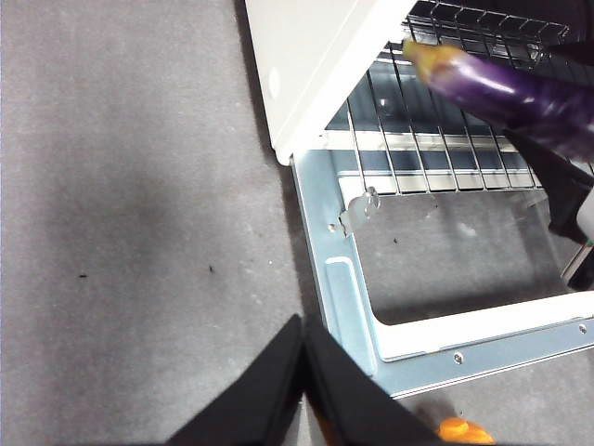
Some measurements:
Check whether the eggplant at pixel <520, 87> sits less than 0.4 m away from the jaw tips. Answer unknown if you can't see it. Yes.
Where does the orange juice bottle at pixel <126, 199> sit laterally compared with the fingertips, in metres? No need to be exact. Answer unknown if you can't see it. unknown
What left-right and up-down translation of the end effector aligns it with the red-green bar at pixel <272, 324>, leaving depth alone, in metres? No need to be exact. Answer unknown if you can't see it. unknown
